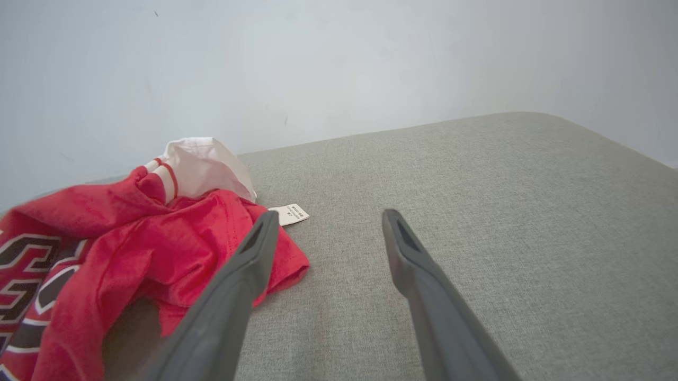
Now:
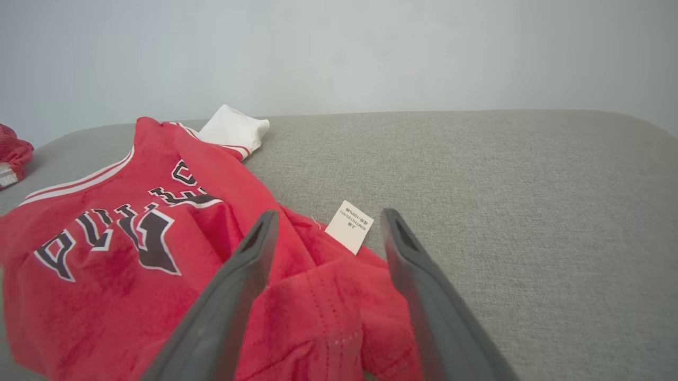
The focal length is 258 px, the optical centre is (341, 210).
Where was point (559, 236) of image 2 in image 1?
[483, 204]
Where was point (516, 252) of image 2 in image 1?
[451, 220]
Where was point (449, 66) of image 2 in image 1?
[385, 95]
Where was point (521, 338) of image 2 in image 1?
[463, 281]
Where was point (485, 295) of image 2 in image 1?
[431, 255]
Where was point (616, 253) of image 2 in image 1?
[529, 208]
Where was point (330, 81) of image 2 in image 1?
[284, 120]
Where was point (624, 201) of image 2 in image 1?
[531, 172]
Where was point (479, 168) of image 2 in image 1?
[416, 166]
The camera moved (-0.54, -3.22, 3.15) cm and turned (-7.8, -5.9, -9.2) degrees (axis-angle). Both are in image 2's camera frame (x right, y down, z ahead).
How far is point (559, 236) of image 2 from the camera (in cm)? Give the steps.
Match in image 1: (483, 204)
Lens distortion: small
Corrected for the turn = (483, 204) rotated by (7.8, 5.9, 9.2) degrees = (523, 194)
Shift in y = 194 - 236 = -42 px
Pixels from centre = 194 - 210 = -16 px
Depth = (focal length × move down - pixels from centre × move ahead) / shift = (258 × (-3.22) - (-16) × 3.15) / (-42) = (-830.76 - (-50.4)) / (-42) = -780.36 / (-42) = 18.6 cm
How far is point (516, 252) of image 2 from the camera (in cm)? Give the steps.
Match in image 1: (451, 220)
Lens distortion: small
Corrected for the turn = (451, 220) rotated by (7.8, 5.9, 9.2) degrees = (483, 205)
Shift in y = 205 - 252 = -47 px
Pixels from centre = 205 - 210 = -5 px
Depth = (focal length × move down - pixels from centre × move ahead) / shift = (258 × (-3.22) - (-5) × 3.15) / (-47) = (-830.76 - (-15.75)) / (-47) = -815.01 / (-47) = 17.3 cm
